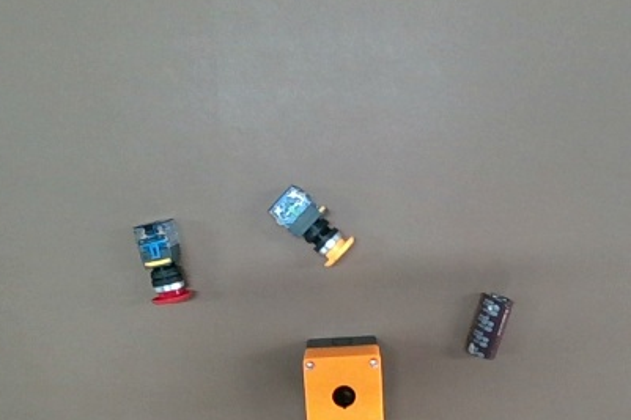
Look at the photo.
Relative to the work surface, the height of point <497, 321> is 25 millimeters.
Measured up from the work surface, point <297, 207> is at 24 millimeters.
